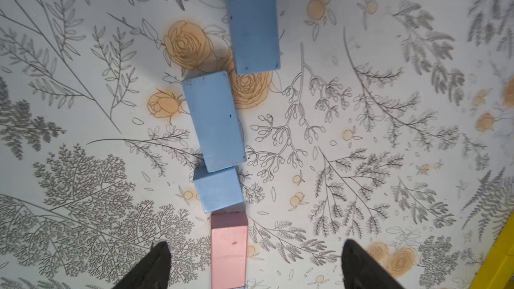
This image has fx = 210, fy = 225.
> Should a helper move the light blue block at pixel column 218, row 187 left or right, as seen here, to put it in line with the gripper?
Right
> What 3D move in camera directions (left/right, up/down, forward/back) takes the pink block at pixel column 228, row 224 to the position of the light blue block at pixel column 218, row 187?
Left 0.6 centimeters, up 3.0 centimeters, back 1.3 centimeters
